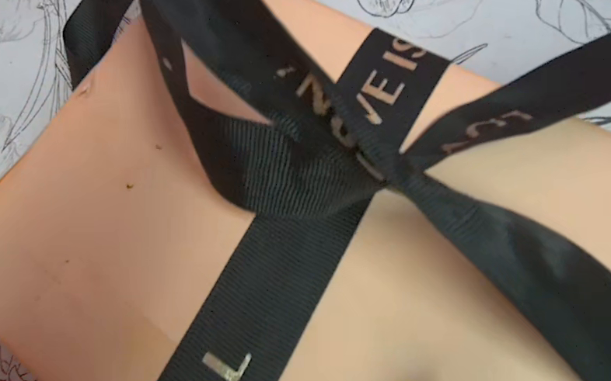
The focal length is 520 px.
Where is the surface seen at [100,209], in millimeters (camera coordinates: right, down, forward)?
(-57, 4, 144)

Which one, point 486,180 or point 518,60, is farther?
point 518,60

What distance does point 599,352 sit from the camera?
0.369 feet

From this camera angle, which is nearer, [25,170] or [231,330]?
[231,330]

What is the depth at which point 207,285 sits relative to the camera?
5.29 inches

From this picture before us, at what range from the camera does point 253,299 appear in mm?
131

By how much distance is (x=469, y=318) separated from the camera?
124 millimetres

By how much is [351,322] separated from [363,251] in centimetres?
1.6

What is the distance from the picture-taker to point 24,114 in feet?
0.769

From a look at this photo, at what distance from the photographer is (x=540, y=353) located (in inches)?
4.70

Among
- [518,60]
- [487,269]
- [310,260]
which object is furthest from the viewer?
[518,60]

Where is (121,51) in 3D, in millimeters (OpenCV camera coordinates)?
(-58, -42, 162)

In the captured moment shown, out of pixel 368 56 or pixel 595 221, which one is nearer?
pixel 595 221

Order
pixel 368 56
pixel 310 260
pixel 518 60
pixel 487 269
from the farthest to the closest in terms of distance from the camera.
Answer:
pixel 518 60 → pixel 368 56 → pixel 310 260 → pixel 487 269

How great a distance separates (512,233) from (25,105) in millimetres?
217

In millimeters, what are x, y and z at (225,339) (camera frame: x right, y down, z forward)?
(-20, 33, 129)

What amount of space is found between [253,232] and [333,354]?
0.035 meters

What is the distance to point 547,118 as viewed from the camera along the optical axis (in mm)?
130

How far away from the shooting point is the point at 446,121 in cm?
14.0

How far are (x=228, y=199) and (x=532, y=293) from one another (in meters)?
0.076

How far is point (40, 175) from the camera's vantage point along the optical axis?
0.149 meters

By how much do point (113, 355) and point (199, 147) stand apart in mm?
53

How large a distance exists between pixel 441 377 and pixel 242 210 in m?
0.061
